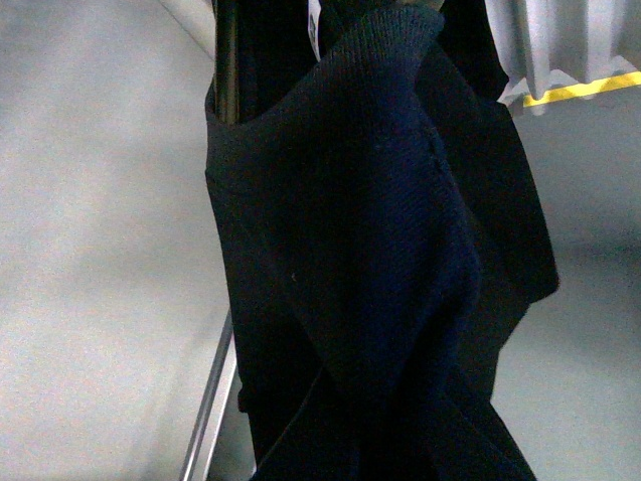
(1) At which pixel can you see the dark cloth, and how far away, in cm?
Solution: [371, 252], 6.3 centimeters
(2) What's the camera depth reading for point [398, 454] (cm)?
Solution: The estimated depth of point [398, 454] from the camera is 6.2 centimeters.
